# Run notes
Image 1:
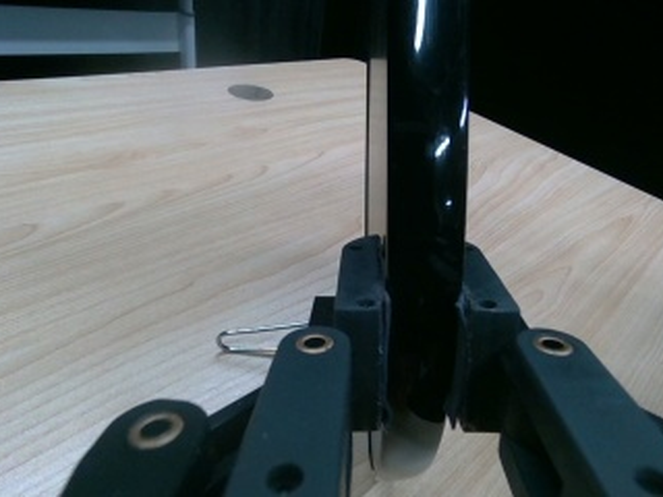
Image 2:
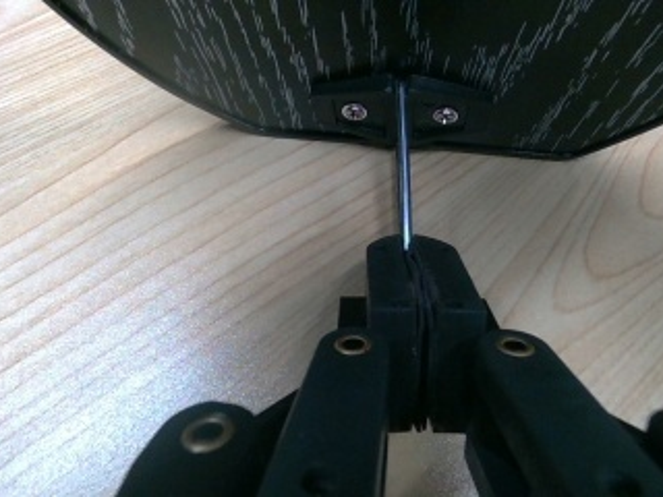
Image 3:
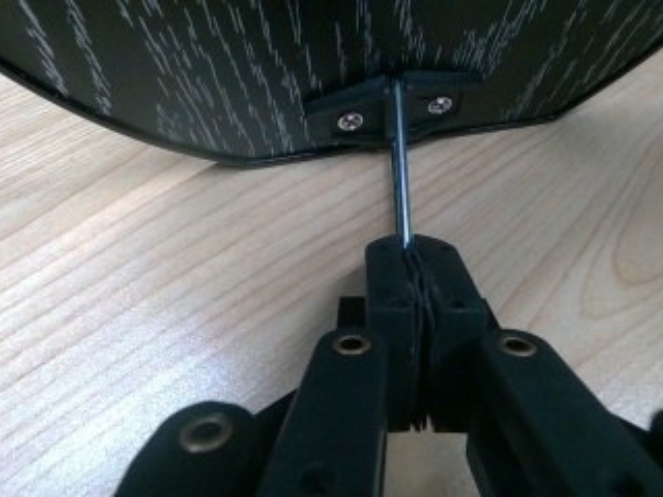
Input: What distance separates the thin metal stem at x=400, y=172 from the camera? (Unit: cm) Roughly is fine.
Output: 10 cm
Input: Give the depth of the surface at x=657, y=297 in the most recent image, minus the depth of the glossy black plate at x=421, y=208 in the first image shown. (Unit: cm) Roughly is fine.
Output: 3 cm
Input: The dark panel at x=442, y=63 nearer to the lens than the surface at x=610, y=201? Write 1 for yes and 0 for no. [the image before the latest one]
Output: 1
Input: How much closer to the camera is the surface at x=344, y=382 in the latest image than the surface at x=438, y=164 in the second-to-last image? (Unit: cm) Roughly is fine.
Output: 7 cm
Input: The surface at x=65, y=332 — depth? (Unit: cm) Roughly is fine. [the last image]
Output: 12 cm
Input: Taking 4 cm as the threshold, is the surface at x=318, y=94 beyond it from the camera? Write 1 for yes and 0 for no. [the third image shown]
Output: 1
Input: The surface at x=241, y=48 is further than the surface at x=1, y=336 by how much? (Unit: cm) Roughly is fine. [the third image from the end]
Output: 182 cm
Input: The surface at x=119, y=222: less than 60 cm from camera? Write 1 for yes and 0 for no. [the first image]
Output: 1
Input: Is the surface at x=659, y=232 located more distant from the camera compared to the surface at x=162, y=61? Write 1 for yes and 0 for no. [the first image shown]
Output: 0
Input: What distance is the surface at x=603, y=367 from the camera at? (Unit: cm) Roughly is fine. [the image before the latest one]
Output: 10 cm
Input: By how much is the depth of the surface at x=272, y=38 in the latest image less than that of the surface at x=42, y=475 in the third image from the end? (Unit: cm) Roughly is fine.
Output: 8 cm
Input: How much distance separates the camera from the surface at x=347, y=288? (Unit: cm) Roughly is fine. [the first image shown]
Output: 8 cm
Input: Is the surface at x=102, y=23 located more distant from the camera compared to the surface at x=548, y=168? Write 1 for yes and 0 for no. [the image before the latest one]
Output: 0
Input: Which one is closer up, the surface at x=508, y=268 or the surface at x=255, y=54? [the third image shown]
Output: the surface at x=255, y=54
